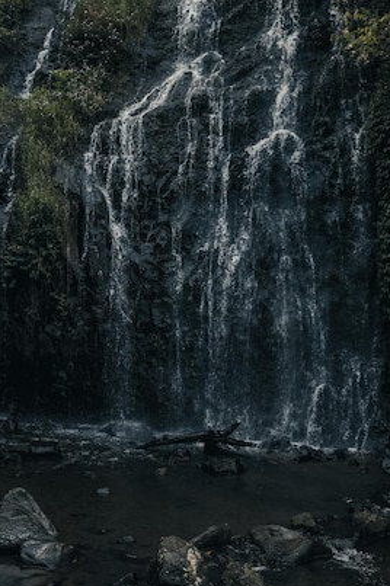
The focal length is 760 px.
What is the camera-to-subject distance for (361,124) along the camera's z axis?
726 inches

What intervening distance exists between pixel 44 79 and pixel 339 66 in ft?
28.0

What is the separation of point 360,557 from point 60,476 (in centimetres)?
557

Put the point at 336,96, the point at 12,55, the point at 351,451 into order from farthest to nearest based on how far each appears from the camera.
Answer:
1. the point at 12,55
2. the point at 336,96
3. the point at 351,451

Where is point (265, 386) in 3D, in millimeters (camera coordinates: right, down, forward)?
(1563, 2051, 16888)

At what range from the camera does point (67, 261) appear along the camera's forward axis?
17.9 meters

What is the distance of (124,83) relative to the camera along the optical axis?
21143 millimetres

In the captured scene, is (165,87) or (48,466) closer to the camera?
(48,466)

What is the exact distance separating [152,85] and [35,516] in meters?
13.6

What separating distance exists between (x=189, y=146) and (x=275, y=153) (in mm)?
2198

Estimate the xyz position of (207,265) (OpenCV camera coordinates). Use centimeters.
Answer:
(29, -65, 1779)

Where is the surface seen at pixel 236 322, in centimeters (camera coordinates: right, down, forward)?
(95, 66, 1733)

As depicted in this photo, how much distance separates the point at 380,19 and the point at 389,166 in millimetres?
4093

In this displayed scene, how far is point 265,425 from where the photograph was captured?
16548 millimetres

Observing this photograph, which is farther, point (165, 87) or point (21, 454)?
point (165, 87)

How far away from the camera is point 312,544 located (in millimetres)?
10451

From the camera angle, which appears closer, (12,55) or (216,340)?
(216,340)

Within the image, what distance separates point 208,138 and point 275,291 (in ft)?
14.6

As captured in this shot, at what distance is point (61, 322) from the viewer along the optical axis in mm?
17629

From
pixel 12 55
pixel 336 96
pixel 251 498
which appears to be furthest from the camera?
pixel 12 55

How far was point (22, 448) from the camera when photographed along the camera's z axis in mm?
14859

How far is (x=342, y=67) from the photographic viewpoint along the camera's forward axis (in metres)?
19.1

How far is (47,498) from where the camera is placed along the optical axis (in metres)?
12.5
